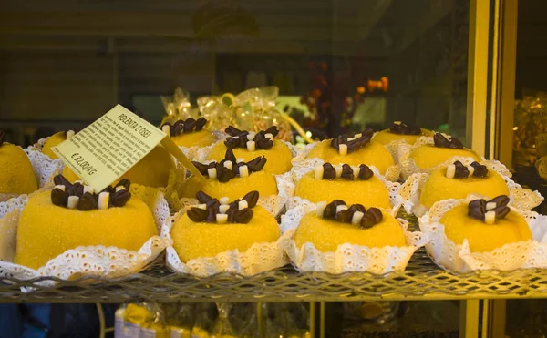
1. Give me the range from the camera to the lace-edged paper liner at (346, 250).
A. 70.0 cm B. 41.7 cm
A. 70.0 cm
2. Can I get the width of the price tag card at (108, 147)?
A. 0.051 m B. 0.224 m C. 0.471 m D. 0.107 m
A. 0.051 m
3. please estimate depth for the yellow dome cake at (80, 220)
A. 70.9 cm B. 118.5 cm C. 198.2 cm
A. 70.9 cm
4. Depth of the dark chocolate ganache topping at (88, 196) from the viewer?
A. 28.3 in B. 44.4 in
A. 28.3 in
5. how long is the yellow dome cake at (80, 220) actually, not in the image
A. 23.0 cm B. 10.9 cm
B. 10.9 cm
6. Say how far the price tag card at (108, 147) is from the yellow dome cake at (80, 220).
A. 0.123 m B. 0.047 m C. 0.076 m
C. 0.076 m
